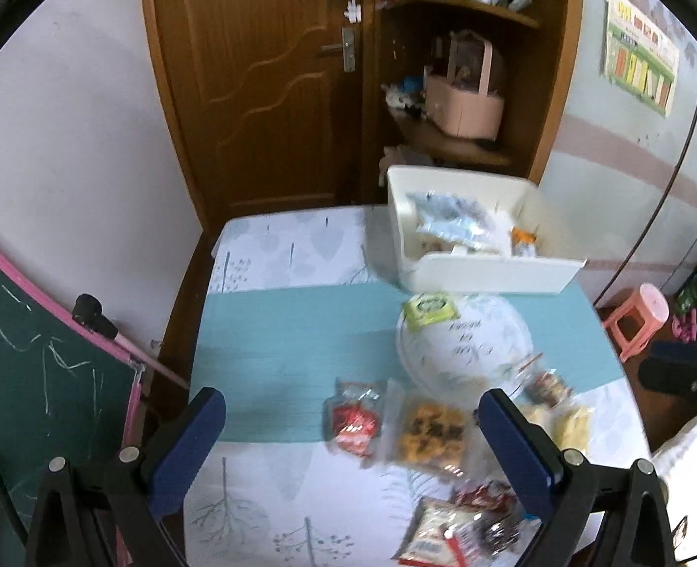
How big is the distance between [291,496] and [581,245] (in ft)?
3.853

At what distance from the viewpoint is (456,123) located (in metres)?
0.723

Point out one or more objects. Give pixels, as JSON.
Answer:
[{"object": "pink stool", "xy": [637, 320]}]

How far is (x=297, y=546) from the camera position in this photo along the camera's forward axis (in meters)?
0.220

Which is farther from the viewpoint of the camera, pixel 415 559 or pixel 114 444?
pixel 114 444

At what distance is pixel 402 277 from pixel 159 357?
3.471 feet

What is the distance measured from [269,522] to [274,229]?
1.547ft

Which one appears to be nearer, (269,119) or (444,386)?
(444,386)

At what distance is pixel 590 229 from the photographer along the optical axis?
0.813m

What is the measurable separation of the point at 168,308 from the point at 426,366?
1170 mm

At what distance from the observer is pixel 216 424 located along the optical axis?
0.095 metres

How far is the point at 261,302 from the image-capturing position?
433 mm

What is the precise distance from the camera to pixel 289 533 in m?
0.231

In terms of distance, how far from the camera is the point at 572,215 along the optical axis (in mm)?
770

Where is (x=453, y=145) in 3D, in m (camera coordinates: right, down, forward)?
(0.285, -0.381, 0.728)

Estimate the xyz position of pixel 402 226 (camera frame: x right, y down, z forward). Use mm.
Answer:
(91, -97, 496)

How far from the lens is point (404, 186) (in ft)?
1.809

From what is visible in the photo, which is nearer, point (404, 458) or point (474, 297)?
point (404, 458)
